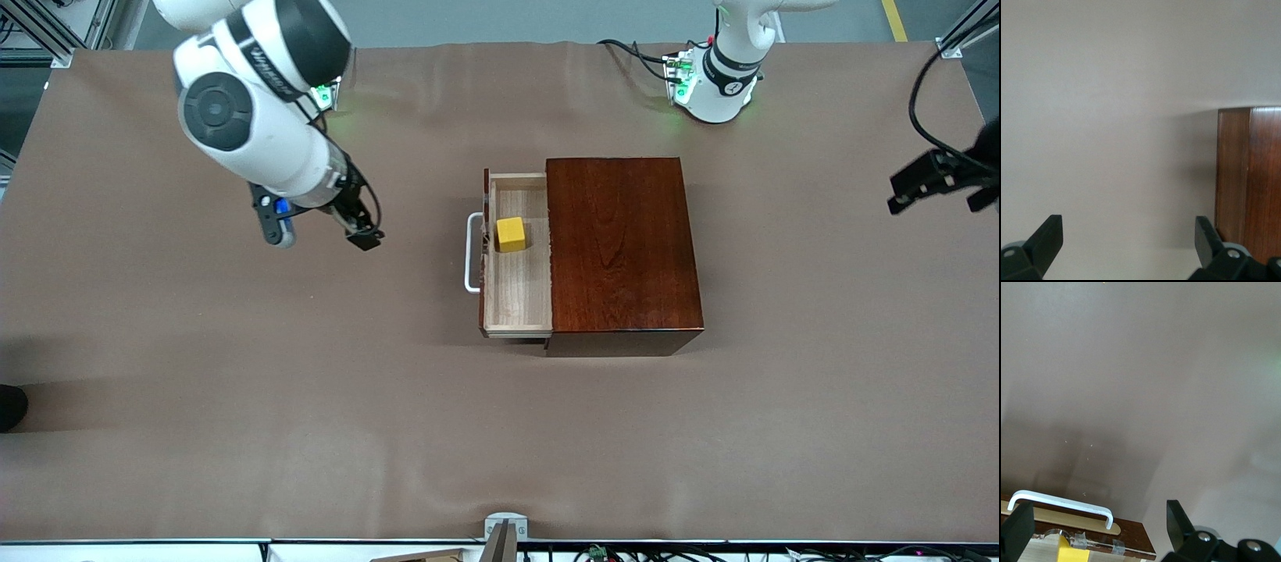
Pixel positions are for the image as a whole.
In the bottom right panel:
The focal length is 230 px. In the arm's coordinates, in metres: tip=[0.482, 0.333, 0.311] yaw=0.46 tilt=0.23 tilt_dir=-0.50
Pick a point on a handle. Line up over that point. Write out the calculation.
Handle: at (1061, 502)
Going straight down, the gripper lands at: (1087, 407)
Error right in the image ≈ -0.050 m
Error up in the image ≈ -0.112 m
Image right, in the arm's axes = (cos(yaw), sin(yaw)) = (cos(0.46), sin(0.46)) = (0.896, 0.444)
Image up, in the arm's axes = (-sin(yaw), cos(yaw)) = (-0.444, 0.896)
Move = error right * image right + error up * image up = -0.050 * (0.896, 0.444) + (-0.112) * (-0.444, 0.896) = (0.005, -0.123) m
New position = tip + move = (0.482, 0.333) + (0.005, -0.123) = (0.487, 0.210) m
Distance to move = sqrt(0.005^2 + (-0.123)^2) = 0.123 m
Lined up before the move (within 0.02 m)? 0.123 >= 0.02, so no
